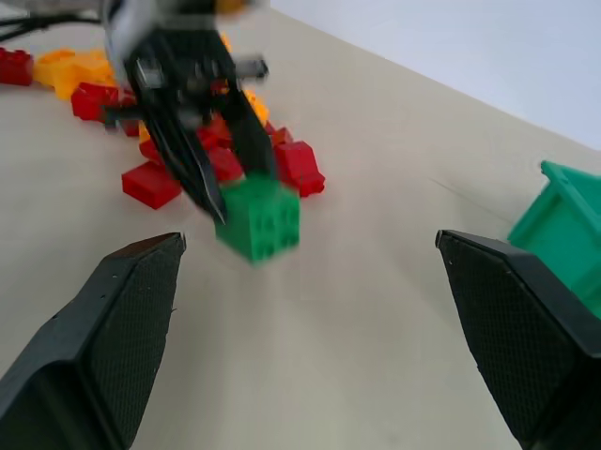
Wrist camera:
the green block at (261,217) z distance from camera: 18.8 cm
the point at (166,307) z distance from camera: 8.9 cm
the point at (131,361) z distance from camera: 6.9 cm
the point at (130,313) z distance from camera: 6.9 cm
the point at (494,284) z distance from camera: 7.5 cm
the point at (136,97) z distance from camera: 19.1 cm
